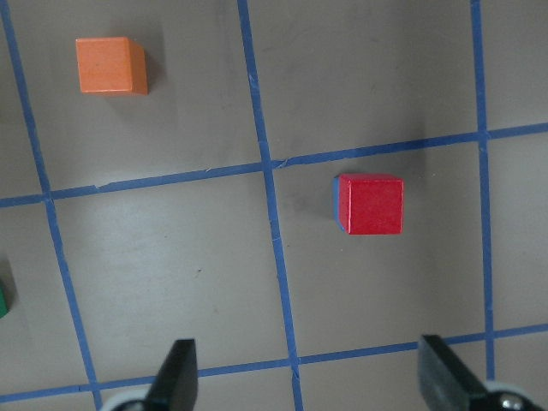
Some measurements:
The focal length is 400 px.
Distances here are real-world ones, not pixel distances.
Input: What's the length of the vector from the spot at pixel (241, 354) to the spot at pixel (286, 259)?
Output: 130mm.
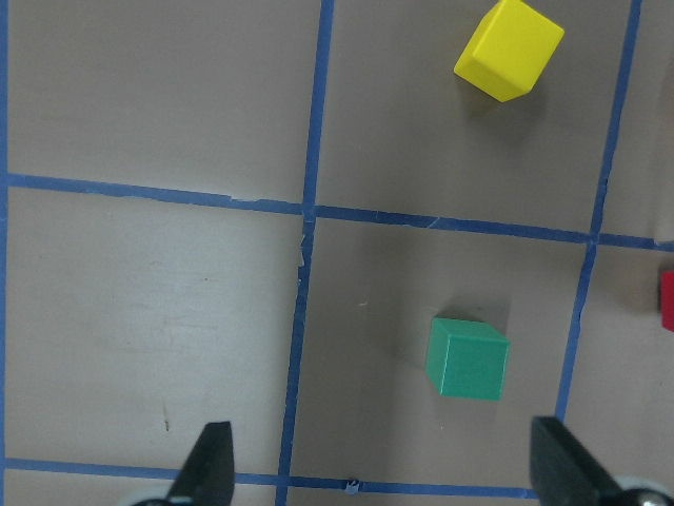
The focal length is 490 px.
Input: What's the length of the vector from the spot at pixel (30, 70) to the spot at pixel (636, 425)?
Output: 588mm.
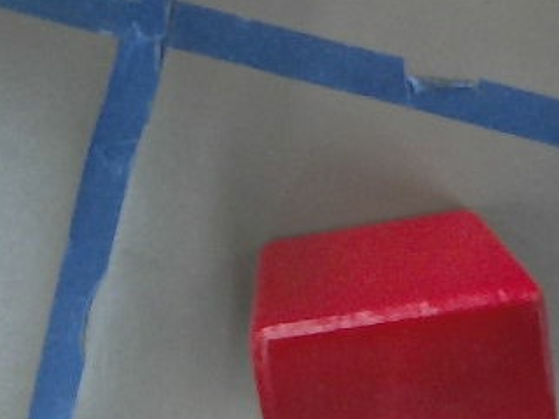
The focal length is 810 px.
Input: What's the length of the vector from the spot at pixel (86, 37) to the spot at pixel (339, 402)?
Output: 90mm.
